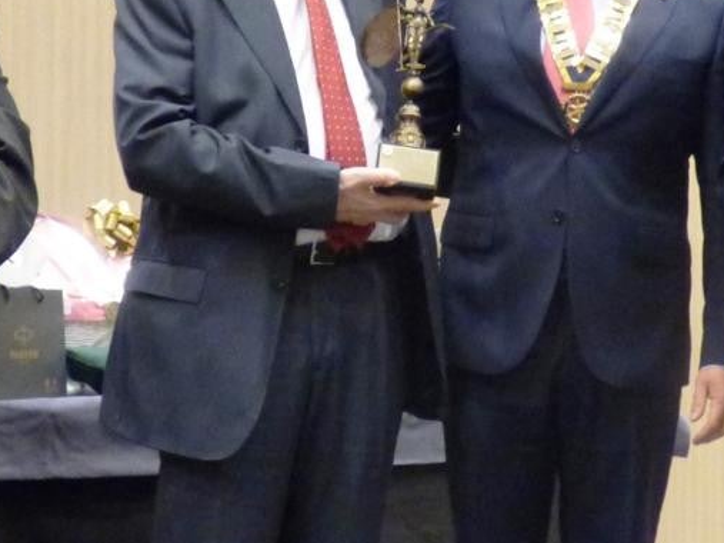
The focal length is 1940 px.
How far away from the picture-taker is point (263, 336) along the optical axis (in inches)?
104

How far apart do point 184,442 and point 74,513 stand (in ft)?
2.31

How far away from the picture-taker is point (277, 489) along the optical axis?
2653 millimetres

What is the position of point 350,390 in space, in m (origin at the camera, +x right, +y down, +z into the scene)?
(-0.02, 0.16, 2.68)

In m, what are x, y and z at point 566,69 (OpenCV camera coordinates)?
(0.30, -0.30, 2.86)

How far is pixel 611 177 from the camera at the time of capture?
2.84 metres

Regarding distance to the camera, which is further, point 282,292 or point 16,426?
point 16,426

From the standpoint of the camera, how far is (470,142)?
115 inches

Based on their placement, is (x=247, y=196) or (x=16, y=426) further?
(x=16, y=426)

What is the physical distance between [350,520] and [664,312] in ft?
1.85

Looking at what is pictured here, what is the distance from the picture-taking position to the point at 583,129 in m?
2.84

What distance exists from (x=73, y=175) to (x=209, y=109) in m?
2.50

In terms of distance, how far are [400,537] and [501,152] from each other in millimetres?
1013

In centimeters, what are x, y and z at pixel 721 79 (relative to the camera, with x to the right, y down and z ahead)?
(55, -29, 294)

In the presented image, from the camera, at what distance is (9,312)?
3366 millimetres

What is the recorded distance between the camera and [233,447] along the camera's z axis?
8.55ft

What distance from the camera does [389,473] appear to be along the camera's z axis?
2785mm

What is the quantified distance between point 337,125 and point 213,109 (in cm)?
18

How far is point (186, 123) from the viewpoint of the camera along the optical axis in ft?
8.62

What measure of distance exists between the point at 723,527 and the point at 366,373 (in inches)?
175
